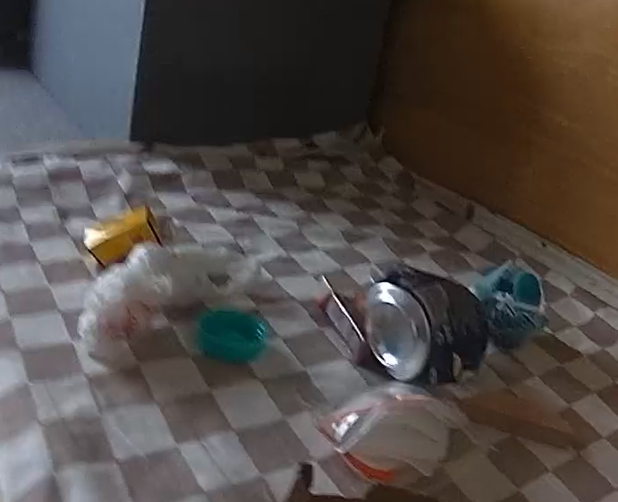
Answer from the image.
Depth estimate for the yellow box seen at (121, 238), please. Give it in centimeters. Depth: 49.3 cm.
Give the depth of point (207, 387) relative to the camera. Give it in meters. Estimated at 0.419 m.
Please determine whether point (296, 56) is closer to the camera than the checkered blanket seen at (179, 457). No
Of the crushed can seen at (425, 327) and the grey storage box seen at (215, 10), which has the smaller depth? The crushed can is the nearer one.
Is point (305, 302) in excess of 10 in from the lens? Yes
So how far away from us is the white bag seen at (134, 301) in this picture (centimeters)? Somewhere near 42.7 cm.
